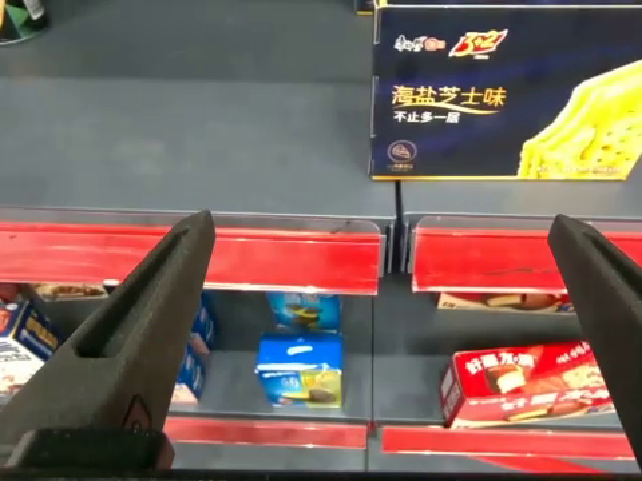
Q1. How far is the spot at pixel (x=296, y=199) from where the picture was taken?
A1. 261 millimetres

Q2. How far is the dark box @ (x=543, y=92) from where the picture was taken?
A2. 209 millimetres

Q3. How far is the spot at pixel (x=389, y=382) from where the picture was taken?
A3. 576 millimetres

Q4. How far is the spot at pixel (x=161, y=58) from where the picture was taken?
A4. 366 millimetres

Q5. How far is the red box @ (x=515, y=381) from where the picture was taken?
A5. 465 millimetres

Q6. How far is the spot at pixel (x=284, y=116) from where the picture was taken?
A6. 312 millimetres

